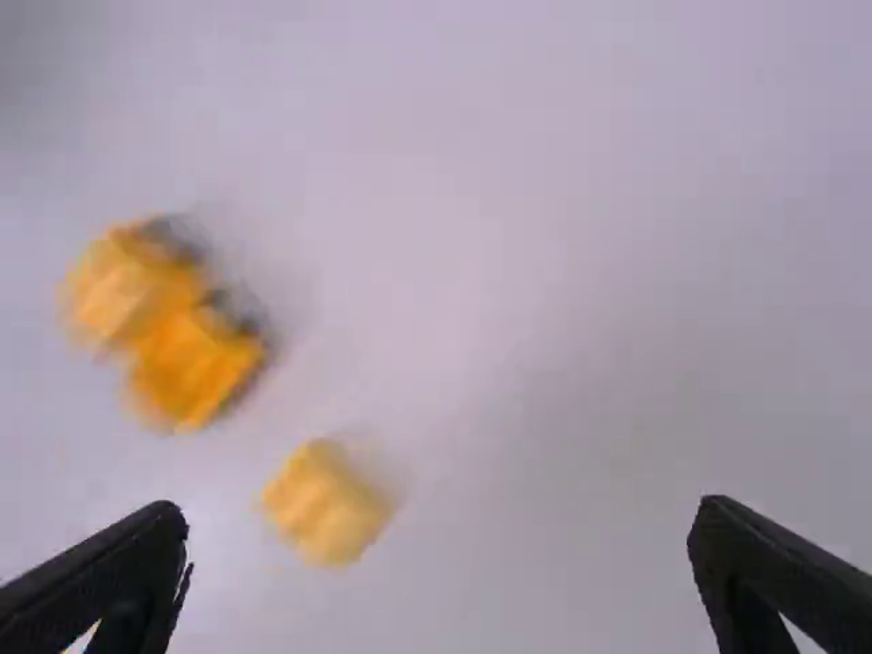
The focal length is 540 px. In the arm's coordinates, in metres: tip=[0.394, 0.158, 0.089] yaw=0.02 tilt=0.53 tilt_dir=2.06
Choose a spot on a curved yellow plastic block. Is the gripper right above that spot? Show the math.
Curved yellow plastic block: at (329, 511)
Going straight down, the gripper lands at: (523, 424)
Error right in the picture ≈ -0.078 m
Error up in the picture ≈ -0.035 m
Picture right, in the arm's axes = (cos(yaw), sin(yaw)) = (cos(0.02), sin(0.02)) = (1.000, 0.020)
Picture up, in the arm's axes = (-sin(yaw), cos(yaw)) = (-0.020, 1.000)
Move = error right × picture right + error up × picture up = -0.078 × (1.000, 0.020) + (-0.035) × (-0.020, 1.000) = (-0.077, -0.037) m
Target = tip + move = (0.394, 0.158) + (-0.077, -0.037) = (0.317, 0.121) m
Length of the move = √((-0.077)² + (-0.037)²) = 0.085 m
Lined up (within 0.02 m)? 0.085 ≥ 0.02, so no
